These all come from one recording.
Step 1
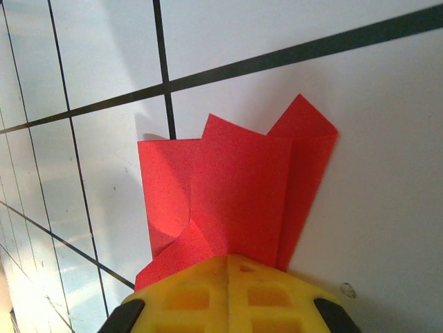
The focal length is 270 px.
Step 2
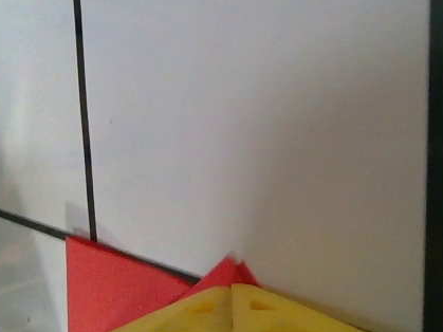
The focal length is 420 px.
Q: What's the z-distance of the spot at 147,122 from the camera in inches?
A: roughly 4.3 in
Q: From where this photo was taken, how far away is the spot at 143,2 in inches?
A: roughly 4.1 in
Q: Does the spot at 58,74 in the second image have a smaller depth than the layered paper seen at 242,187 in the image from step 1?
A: no
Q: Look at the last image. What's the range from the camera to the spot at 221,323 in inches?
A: roughly 2.9 in
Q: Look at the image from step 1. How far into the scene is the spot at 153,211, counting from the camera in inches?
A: roughly 4.7 in
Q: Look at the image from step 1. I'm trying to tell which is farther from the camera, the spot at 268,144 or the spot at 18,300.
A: the spot at 18,300
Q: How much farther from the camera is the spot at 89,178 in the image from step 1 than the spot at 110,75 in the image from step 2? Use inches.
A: 1.9 in
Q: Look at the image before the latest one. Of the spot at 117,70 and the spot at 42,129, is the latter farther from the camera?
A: yes
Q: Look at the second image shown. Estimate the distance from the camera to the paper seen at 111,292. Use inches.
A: roughly 5.0 in
